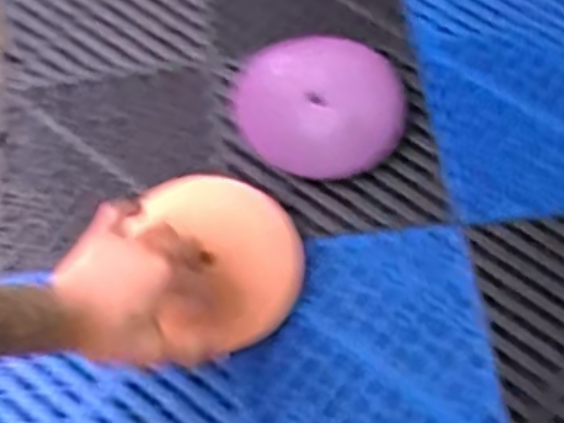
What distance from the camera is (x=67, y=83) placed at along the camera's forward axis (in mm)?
781

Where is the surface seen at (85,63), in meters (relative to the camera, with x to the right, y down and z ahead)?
(-0.190, -0.143, 0.787)

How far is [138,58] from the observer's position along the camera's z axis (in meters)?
0.786

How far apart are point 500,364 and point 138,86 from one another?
16.26 inches

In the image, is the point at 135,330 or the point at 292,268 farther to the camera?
the point at 292,268

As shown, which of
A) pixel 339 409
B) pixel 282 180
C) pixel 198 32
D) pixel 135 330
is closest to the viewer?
pixel 135 330

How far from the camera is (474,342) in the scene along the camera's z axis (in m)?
0.645

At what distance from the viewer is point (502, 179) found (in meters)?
0.714

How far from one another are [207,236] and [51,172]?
0.595 feet

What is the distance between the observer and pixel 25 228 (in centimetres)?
71.3

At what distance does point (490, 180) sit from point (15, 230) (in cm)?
41.8

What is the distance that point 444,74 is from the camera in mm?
770

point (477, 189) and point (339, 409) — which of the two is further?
point (477, 189)

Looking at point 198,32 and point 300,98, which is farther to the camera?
point 198,32

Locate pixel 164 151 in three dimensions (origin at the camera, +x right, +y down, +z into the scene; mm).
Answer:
(-105, -54, 734)

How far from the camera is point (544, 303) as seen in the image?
0.658m

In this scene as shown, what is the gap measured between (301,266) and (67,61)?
31.7 centimetres

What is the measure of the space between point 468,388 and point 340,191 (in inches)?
7.69

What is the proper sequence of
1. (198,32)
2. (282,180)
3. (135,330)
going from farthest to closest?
(198,32) → (282,180) → (135,330)

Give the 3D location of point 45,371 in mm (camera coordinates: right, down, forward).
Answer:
(-186, 126, 648)

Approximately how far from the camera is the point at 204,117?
755 millimetres

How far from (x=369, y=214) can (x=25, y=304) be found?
1.003 feet

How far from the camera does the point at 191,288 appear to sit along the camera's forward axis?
0.621 m
